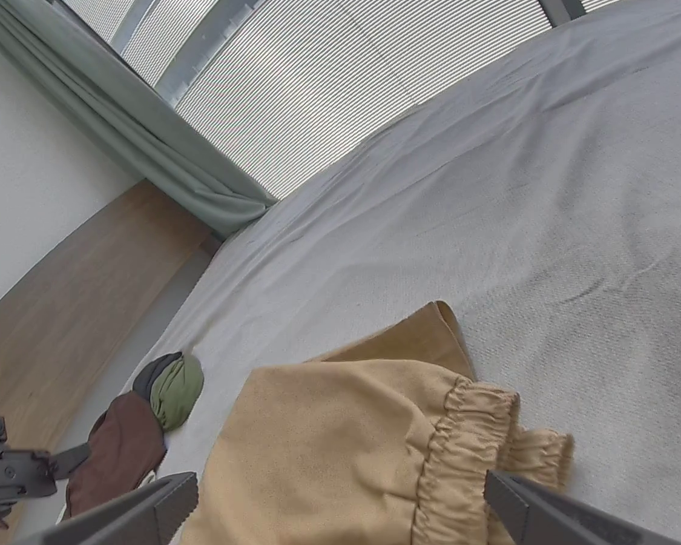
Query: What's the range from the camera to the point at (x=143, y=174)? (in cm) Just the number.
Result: 115.7
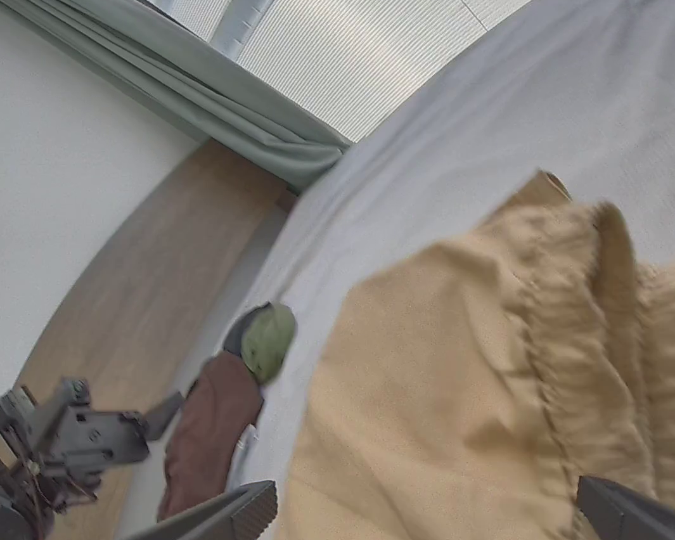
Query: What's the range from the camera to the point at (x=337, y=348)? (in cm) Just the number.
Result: 25.0
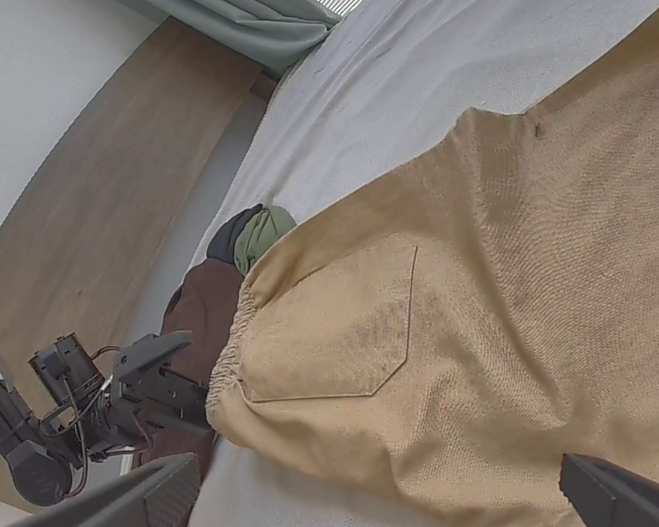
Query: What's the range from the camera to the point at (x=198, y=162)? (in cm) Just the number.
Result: 115.2
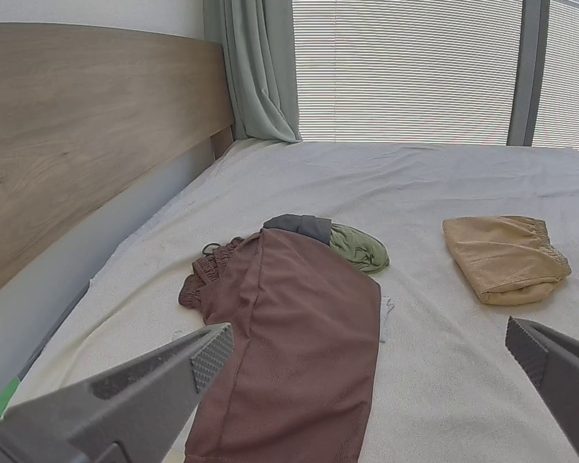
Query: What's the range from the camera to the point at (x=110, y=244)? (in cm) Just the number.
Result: 69.1
